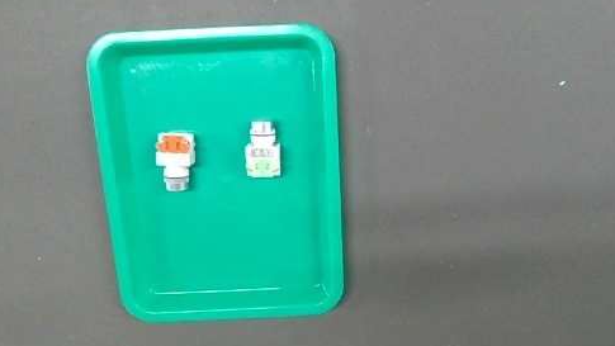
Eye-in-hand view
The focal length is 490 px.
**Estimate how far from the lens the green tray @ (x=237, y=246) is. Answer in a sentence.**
Seen from the camera, the green tray @ (x=237, y=246) lies at a depth of 23.5 in.

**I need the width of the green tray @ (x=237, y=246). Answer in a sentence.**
To fit around the green tray @ (x=237, y=246), the fingers should spread 10.4 in.

